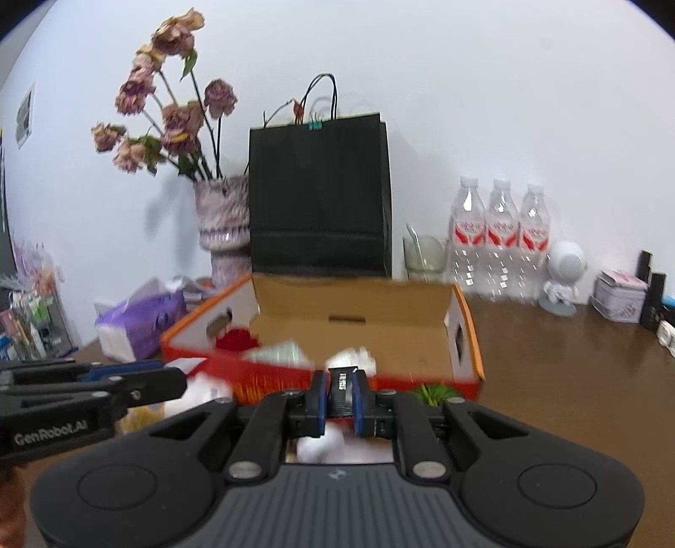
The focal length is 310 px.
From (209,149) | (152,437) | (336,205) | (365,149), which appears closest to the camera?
(152,437)

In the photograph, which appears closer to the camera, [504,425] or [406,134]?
[504,425]

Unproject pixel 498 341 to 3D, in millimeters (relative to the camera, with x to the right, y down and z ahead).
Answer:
(230, 55, 411)

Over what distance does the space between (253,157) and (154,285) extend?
0.926 ft

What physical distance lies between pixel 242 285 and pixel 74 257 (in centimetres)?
116.1

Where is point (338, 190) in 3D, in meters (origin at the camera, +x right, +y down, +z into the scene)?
(0.000, -0.185, 0.488)

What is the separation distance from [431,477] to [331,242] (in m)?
0.49

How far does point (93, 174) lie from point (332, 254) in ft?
3.23

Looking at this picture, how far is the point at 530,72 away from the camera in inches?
14.91

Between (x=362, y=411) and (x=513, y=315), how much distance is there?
1.605 ft

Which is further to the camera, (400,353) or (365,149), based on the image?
(365,149)

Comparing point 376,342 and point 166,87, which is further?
point 166,87

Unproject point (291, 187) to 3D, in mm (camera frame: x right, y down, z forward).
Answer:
(-81, -201, 512)

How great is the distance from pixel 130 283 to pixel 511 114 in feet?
3.83

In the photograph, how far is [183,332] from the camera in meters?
0.34

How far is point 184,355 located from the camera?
0.979ft

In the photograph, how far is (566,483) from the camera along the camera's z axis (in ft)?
0.14

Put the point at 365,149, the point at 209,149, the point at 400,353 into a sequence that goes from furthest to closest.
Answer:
the point at 209,149 → the point at 365,149 → the point at 400,353

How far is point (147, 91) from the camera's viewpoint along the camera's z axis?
37.8 cm

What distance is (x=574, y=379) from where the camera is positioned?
1.017 feet

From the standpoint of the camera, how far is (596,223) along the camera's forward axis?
449 millimetres

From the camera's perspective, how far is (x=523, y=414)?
0.27 metres

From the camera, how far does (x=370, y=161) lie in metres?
0.45
